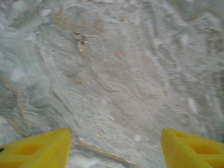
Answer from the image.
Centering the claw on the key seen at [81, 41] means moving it 42mm left and 46mm up.
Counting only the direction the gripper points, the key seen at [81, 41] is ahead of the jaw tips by 104mm.
